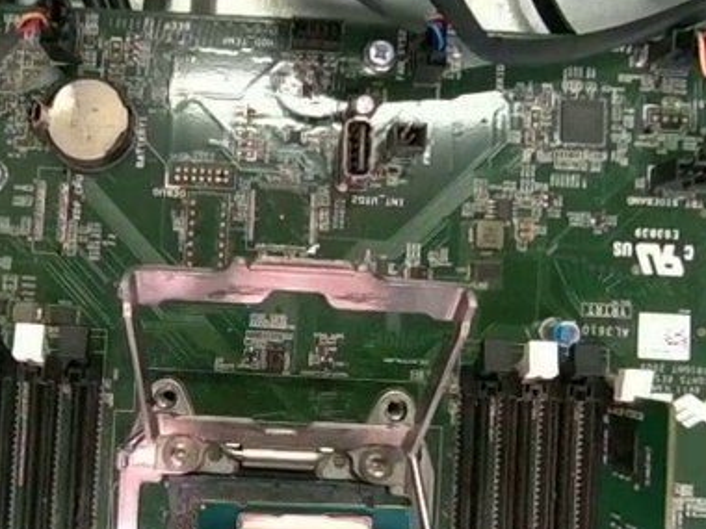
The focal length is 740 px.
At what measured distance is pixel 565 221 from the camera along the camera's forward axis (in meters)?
0.192

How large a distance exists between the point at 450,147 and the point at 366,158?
2.6 centimetres

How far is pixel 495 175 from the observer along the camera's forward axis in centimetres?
19.0

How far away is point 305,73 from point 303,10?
26 mm

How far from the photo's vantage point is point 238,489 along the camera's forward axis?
0.160 m

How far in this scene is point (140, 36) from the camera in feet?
0.594

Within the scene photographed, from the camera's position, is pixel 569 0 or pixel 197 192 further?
pixel 569 0

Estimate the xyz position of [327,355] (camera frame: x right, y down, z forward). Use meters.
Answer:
(-0.006, 0.022, 0.180)

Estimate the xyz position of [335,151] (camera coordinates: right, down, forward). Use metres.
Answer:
(-0.005, -0.028, 0.185)

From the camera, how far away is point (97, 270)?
17.4 centimetres

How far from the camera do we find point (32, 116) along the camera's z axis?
0.169 m

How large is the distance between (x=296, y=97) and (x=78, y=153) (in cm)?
5.5

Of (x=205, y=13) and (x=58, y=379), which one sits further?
(x=205, y=13)

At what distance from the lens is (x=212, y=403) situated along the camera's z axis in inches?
6.90

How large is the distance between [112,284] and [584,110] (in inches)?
4.93

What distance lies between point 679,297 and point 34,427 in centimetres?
16.1

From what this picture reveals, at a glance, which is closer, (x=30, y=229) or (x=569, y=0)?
(x=30, y=229)

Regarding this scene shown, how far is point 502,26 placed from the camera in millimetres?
208

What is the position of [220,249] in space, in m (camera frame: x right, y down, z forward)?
(-0.033, -0.004, 0.179)

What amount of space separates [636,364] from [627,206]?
0.039 meters

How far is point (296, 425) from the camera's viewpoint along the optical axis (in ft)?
0.569
